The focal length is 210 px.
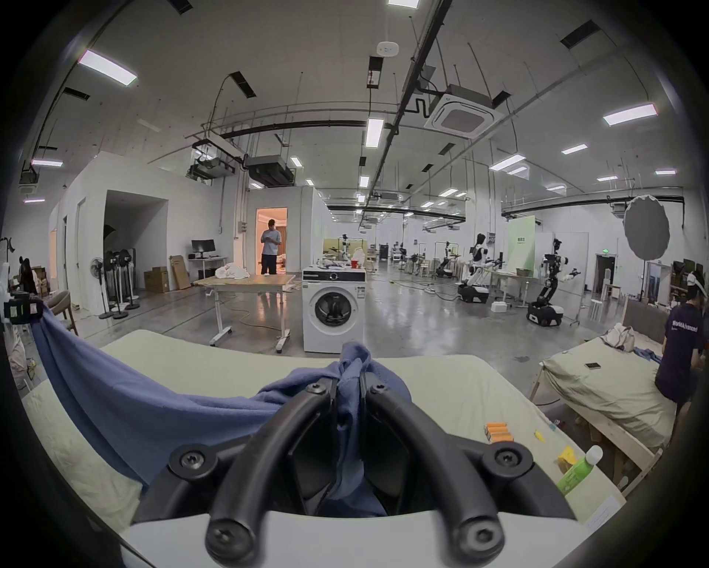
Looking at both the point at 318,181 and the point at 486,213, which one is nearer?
the point at 486,213

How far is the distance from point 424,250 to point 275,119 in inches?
276.17

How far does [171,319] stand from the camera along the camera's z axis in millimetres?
2408

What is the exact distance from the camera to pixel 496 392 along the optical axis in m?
0.605

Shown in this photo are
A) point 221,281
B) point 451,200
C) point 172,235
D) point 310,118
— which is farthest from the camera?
point 451,200

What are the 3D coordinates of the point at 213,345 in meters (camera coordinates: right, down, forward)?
(-1.506, 0.653, 1.860)

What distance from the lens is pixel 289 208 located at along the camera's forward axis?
21.109 feet

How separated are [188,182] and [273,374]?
21.076 feet

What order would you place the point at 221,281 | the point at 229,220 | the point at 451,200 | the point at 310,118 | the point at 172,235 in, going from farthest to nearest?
the point at 451,200 → the point at 229,220 → the point at 310,118 → the point at 172,235 → the point at 221,281

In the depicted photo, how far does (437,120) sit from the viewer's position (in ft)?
8.426

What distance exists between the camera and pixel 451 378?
733mm

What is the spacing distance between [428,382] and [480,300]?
14.090 ft

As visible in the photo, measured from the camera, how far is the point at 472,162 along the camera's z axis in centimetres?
563.3

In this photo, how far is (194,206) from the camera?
15.250 ft

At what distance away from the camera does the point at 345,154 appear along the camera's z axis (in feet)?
25.661

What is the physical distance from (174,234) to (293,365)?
18.728 ft

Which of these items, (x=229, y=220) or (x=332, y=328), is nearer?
(x=332, y=328)

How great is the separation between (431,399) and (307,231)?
6.592 m

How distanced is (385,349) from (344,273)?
3.100 feet

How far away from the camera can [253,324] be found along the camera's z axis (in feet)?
8.770

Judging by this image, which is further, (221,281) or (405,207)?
(405,207)

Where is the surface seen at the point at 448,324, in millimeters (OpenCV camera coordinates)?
(1452, 612, 3000)

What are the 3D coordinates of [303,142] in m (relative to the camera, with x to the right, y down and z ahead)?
(-1.988, -5.462, 6.777)
